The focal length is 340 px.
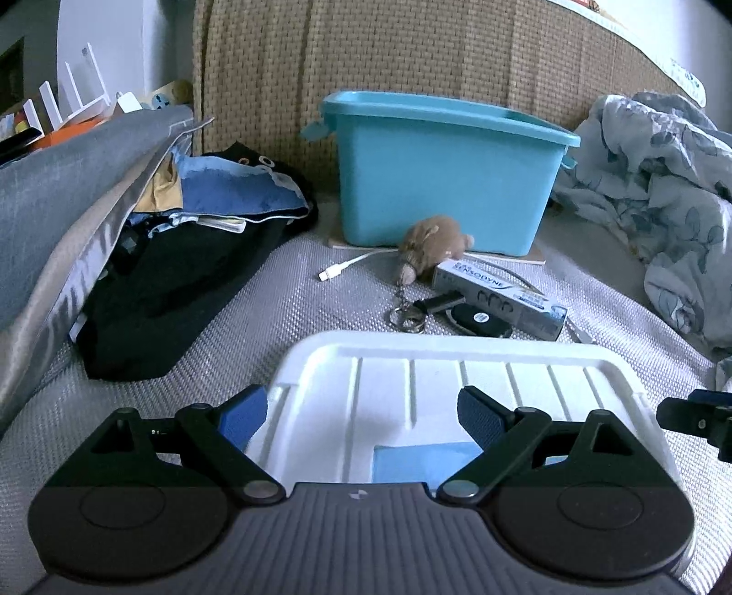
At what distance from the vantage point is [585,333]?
249mm

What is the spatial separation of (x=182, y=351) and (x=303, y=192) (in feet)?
0.83

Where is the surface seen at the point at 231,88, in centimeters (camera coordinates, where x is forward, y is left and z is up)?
(43.7, 20.8, 34.8)

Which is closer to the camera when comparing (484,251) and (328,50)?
(484,251)

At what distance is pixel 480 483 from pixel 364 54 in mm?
556

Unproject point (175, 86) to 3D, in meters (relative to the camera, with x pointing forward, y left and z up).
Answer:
(0.459, 0.339, 0.402)

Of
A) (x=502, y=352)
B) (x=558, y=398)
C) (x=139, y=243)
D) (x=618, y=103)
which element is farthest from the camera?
(x=618, y=103)

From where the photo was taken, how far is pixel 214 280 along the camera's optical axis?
0.27 metres

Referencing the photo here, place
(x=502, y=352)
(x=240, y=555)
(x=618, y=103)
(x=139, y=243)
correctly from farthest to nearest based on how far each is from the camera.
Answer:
(x=618, y=103) → (x=139, y=243) → (x=502, y=352) → (x=240, y=555)

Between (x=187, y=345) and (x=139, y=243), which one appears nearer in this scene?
(x=187, y=345)

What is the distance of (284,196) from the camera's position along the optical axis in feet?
1.19

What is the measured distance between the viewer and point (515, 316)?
0.25 metres

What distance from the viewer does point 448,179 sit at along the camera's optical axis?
11.82 inches

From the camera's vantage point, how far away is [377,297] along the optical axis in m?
0.29

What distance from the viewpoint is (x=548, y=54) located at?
0.41 metres

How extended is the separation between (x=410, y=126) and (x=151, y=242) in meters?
0.26

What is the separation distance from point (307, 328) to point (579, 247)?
372 millimetres

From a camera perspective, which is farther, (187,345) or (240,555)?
(187,345)

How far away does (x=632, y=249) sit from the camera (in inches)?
13.90

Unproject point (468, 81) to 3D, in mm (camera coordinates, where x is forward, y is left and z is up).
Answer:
(444, -172, 361)

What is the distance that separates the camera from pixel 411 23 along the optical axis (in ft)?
1.29

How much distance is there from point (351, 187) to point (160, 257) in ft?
0.62

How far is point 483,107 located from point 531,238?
0.19 meters
